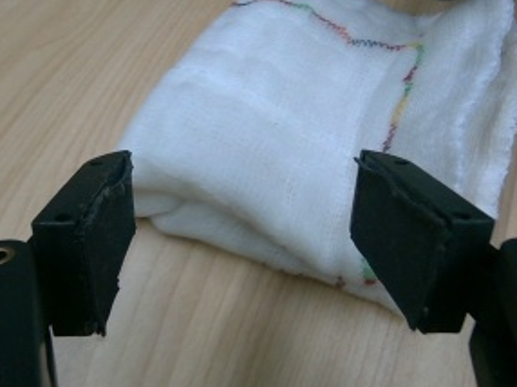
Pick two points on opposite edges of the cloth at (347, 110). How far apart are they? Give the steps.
Physical size ≈ 12.7 cm
Edges: (183, 56), (509, 164)
Size in the image = √((509 − 183)² + (164 − 56)²) = 343 px
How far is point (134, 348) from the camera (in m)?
0.139
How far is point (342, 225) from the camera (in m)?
0.130
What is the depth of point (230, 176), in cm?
13.4
